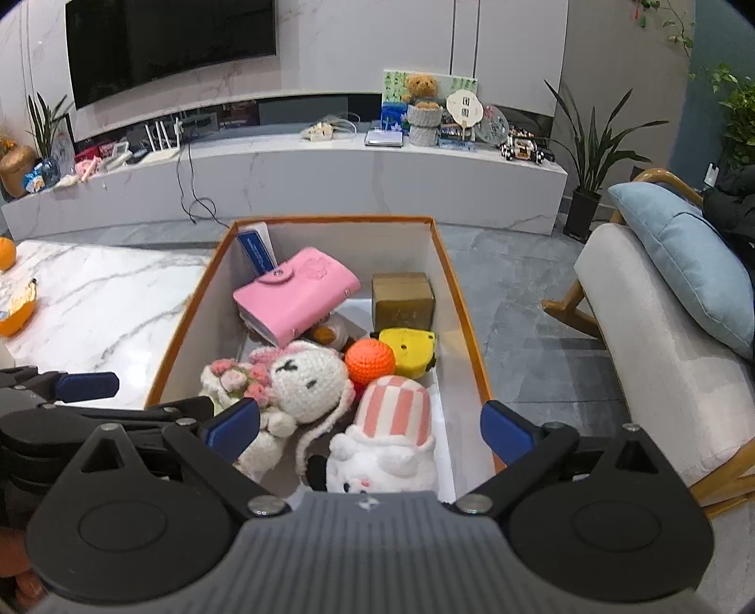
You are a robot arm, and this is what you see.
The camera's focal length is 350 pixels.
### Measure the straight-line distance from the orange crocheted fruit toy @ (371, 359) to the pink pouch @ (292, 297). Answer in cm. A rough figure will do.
around 9 centimeters

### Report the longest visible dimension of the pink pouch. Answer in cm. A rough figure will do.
around 10 centimeters

